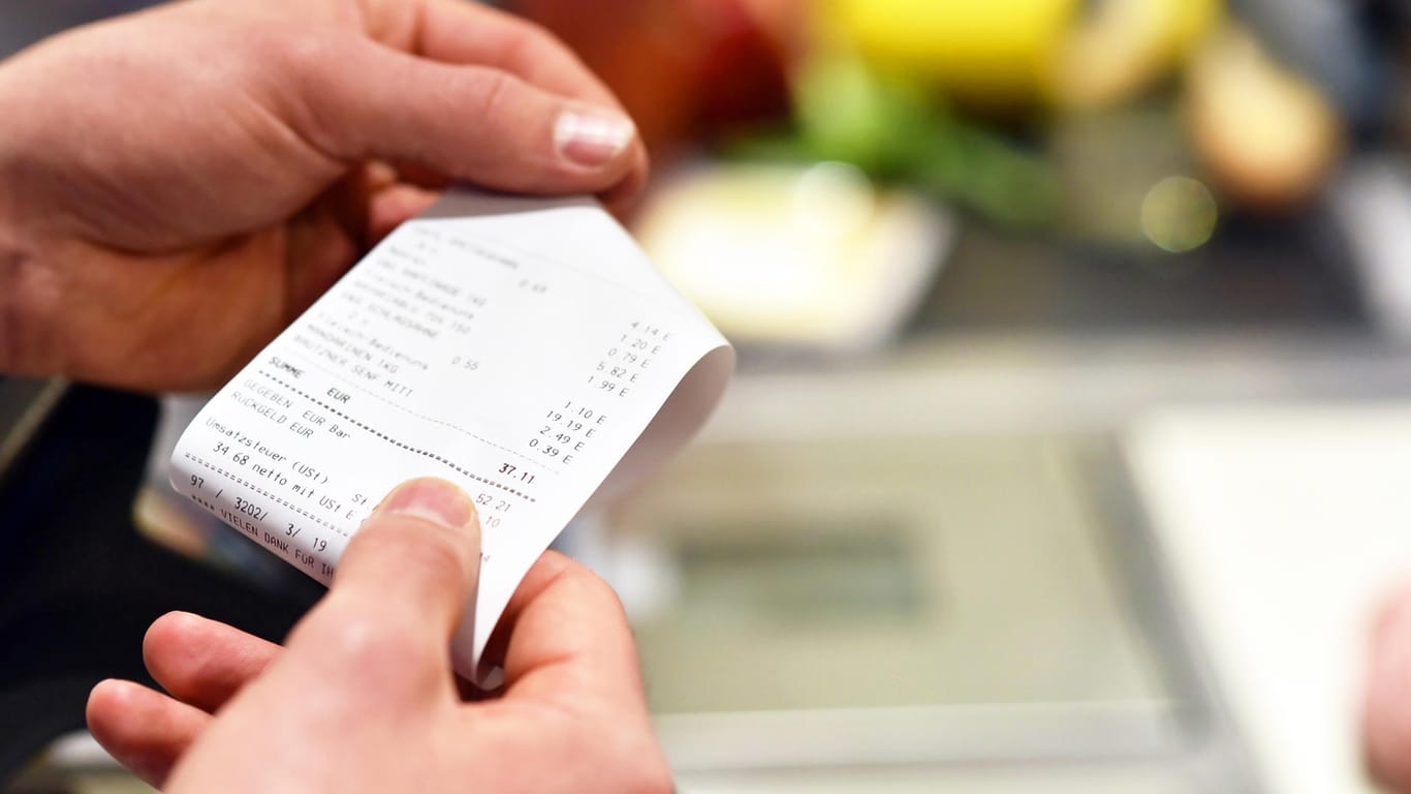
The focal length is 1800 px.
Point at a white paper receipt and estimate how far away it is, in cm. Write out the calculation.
Location: (460, 390)
Opposite edges: (177, 488), (693, 309)
Apparent size = sqrt((693 - 177)^2 + (488 - 309)^2) = 546 px
Real size ≈ 9.5 cm
Depth = focal length * real size / apparent size = 1800 * 9.5 / 546 = 31.3 cm
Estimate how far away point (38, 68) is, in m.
0.367
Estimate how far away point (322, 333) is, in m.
0.324
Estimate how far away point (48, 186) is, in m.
0.370
